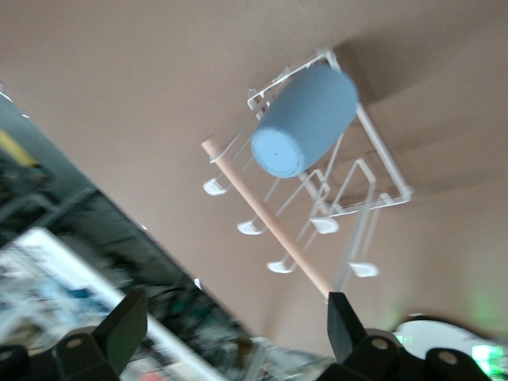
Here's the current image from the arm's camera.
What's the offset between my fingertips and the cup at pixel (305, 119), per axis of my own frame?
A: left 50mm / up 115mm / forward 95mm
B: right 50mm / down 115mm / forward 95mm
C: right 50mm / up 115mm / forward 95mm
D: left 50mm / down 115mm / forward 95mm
C: right 50mm / up 115mm / forward 95mm
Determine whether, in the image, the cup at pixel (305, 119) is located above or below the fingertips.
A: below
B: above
B: above
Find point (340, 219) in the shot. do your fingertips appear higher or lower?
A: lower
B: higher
A: lower
